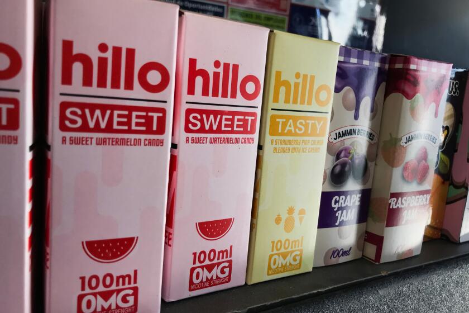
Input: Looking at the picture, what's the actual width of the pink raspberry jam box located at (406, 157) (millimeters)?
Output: 38 mm
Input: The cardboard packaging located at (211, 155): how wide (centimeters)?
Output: 4.4 cm
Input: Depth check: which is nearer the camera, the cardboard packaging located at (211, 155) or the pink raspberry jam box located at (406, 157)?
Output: the cardboard packaging
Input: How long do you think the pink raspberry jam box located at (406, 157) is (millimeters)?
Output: 131 mm
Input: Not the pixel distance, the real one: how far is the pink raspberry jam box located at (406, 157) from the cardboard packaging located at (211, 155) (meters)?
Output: 0.137 m
